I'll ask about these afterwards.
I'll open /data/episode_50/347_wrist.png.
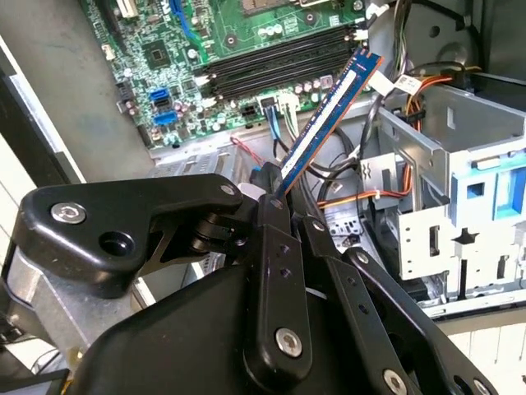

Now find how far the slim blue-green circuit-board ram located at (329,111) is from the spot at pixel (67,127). 19.6cm
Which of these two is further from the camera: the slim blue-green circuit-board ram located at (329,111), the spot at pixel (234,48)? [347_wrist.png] The spot at pixel (234,48)
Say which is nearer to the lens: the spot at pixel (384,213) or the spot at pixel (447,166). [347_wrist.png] The spot at pixel (447,166)
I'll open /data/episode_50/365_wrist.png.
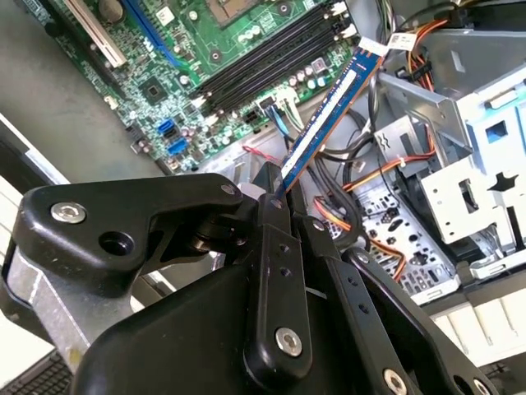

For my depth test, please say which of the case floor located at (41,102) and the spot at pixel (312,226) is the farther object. The case floor located at (41,102)
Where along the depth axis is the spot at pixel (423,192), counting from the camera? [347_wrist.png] 26.7cm
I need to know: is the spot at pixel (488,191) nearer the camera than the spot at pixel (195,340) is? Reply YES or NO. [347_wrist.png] NO
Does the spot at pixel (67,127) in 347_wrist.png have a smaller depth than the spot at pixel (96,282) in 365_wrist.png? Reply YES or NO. NO
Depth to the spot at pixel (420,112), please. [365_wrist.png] 25.9cm
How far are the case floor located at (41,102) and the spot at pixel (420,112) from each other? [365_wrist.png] 29.9cm
